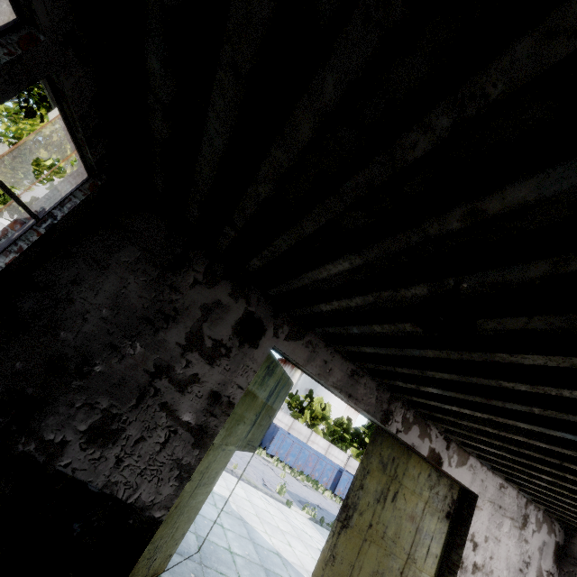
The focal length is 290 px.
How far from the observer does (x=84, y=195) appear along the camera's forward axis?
3.57 metres

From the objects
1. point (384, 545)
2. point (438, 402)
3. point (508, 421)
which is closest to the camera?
point (508, 421)

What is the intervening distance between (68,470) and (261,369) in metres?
2.80

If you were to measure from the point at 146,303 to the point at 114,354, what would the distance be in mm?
771

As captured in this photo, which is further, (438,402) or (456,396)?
(438,402)

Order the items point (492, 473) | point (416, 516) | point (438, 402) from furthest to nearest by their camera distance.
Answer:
point (492, 473), point (416, 516), point (438, 402)

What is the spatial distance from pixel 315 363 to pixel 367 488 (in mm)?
2620

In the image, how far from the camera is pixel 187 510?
4695 mm

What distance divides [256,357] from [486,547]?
20.7ft

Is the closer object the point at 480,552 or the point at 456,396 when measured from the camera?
the point at 456,396

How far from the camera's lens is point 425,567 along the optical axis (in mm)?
5570

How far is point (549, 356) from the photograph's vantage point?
2.27 meters

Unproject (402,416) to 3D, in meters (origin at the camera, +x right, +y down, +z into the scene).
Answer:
(2.19, 2.45, 5.54)

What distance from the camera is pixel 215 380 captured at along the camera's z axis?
14.0 ft

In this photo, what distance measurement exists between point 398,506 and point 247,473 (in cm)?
1141

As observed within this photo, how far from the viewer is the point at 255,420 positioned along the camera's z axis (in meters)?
5.85

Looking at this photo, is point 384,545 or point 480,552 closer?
point 384,545

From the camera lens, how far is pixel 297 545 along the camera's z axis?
985cm

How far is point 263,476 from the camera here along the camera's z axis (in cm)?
1639

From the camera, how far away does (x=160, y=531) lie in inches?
164

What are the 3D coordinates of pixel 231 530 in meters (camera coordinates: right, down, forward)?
(-1.58, 6.67, 7.95)

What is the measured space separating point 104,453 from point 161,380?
1.04 metres

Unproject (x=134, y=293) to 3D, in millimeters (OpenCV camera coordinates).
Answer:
(-2144, 69, 4023)
